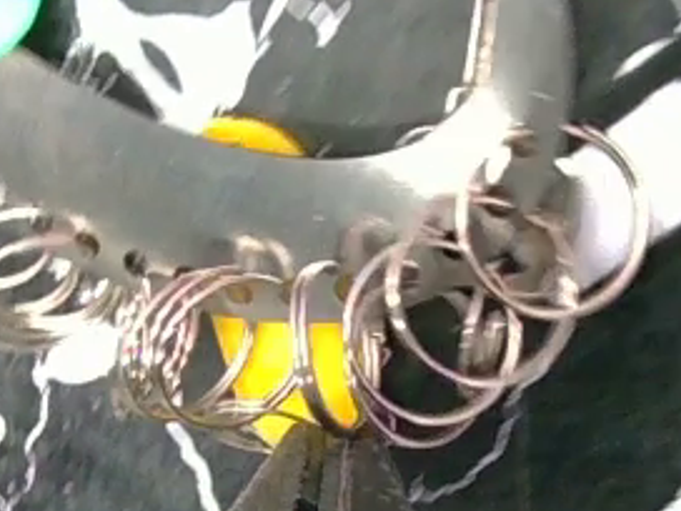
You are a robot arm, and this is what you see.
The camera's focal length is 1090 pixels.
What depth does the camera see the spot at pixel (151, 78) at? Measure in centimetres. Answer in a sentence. In camera coordinates, the spot at pixel (151, 78) has a depth of 15.4 centimetres.
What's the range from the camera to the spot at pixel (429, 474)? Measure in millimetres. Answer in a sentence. The spot at pixel (429, 474) lies at roughly 156 millimetres from the camera.
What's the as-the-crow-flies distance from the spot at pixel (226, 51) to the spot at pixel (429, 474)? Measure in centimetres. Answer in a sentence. The segment joining the spot at pixel (226, 51) and the spot at pixel (429, 474) has a length of 6.6 centimetres.
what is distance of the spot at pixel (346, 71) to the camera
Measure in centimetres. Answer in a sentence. The distance between the lens and the spot at pixel (346, 71) is 14.2 centimetres.
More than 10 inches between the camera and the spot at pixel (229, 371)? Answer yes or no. No.
